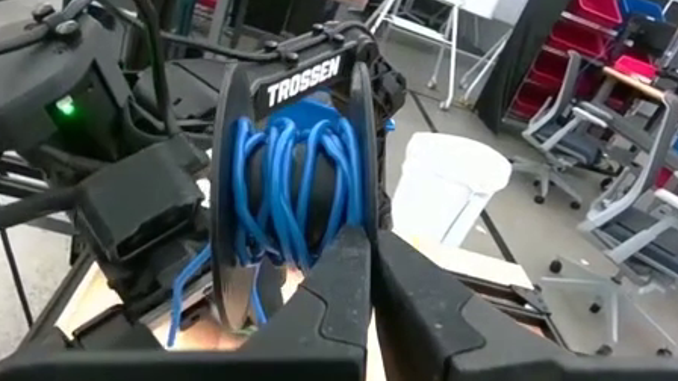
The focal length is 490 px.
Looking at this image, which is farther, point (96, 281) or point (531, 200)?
point (531, 200)

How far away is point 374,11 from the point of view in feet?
16.39

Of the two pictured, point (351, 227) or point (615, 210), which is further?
point (615, 210)

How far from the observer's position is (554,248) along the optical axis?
3.02 metres

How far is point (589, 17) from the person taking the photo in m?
4.11

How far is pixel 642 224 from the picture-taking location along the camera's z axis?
2111 mm

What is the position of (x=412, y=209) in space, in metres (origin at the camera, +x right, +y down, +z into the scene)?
(0.297, 0.075, 2.017)

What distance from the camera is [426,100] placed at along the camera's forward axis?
482.5 centimetres

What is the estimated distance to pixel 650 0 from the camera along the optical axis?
14.343ft

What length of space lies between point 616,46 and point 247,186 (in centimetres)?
472.2

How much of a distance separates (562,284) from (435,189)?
3.750ft

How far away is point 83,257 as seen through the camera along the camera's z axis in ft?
2.10

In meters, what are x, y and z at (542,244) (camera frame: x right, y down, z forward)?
(1.227, 0.321, 3.009)

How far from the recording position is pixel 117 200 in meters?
0.23

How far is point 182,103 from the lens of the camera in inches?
12.46

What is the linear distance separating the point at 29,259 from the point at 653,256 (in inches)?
93.35

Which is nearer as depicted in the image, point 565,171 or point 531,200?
point 531,200

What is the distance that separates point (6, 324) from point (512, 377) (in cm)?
168.9

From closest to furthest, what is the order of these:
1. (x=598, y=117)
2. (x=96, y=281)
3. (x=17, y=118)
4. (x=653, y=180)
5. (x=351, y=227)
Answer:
(x=351, y=227), (x=17, y=118), (x=96, y=281), (x=653, y=180), (x=598, y=117)

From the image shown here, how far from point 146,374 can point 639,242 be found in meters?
2.38

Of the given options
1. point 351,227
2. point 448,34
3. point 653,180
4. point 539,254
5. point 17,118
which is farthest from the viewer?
point 448,34

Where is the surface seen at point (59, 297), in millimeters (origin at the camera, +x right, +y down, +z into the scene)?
(-335, 127, 579)

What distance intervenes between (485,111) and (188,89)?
15.419 ft
